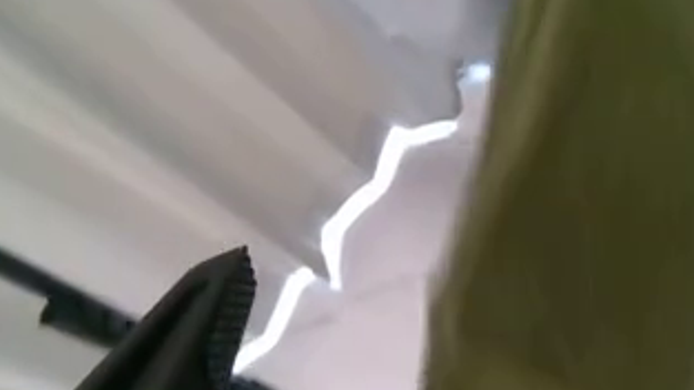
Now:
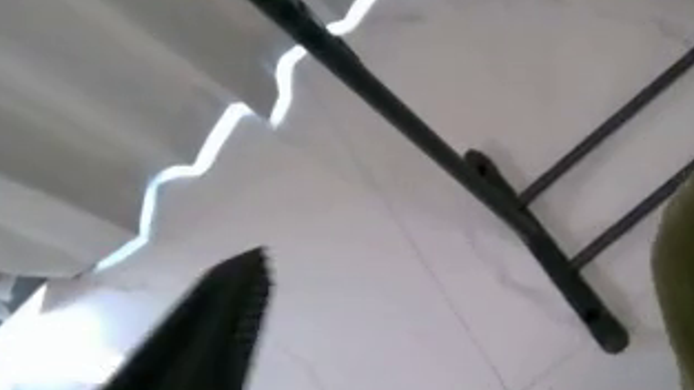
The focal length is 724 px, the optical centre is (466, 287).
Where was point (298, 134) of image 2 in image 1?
out of view
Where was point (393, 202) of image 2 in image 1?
out of view
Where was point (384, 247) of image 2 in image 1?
out of view
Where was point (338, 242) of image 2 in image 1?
out of view
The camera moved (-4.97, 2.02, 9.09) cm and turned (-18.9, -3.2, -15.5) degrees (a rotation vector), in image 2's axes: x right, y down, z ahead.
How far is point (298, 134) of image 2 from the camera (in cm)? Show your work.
Match in image 1: out of view, so can't triangulate
Depth ≈ 140.0 cm
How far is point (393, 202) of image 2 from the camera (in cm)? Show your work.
Match in image 1: out of view, so can't triangulate
Depth ≈ 125.3 cm
